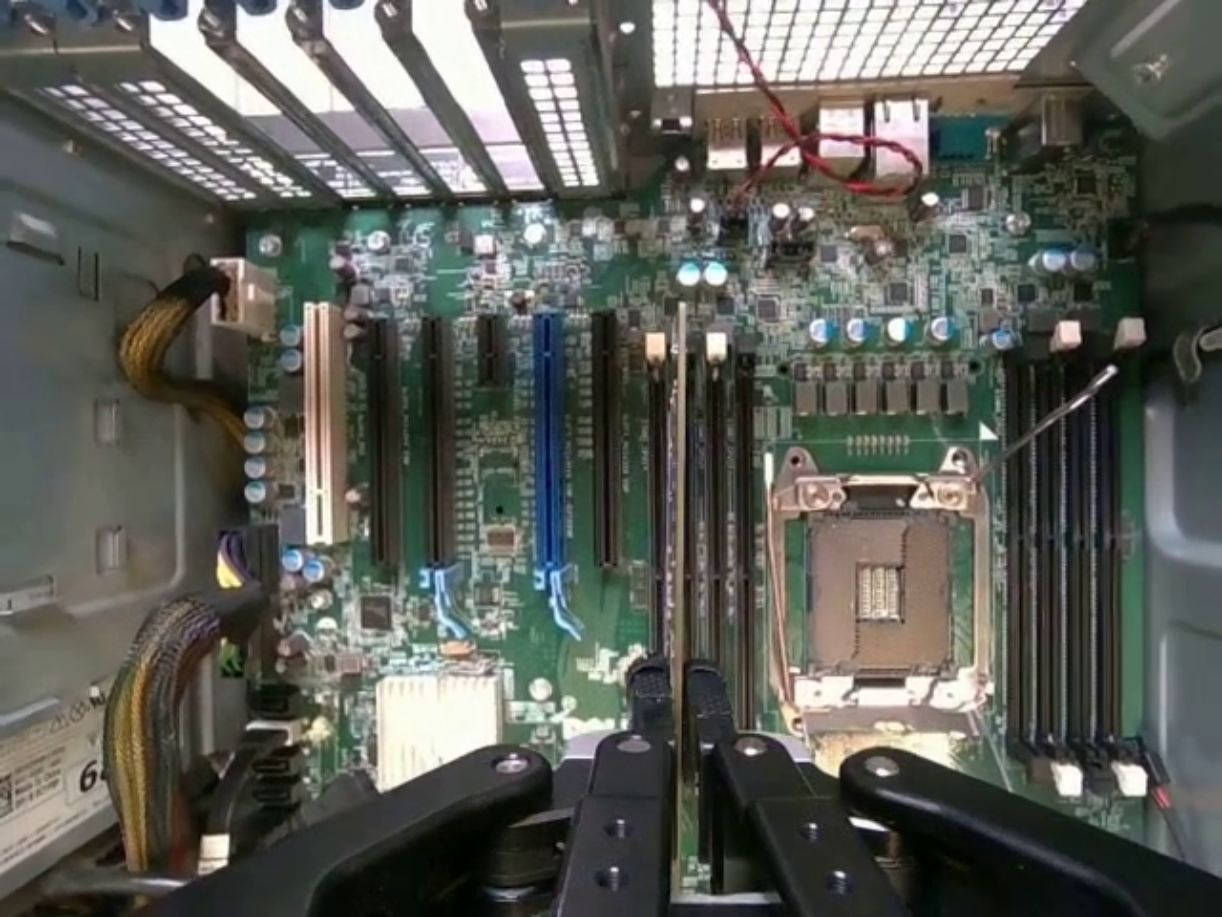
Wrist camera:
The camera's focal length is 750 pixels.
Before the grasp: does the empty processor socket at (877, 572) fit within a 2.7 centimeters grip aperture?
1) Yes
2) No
2)
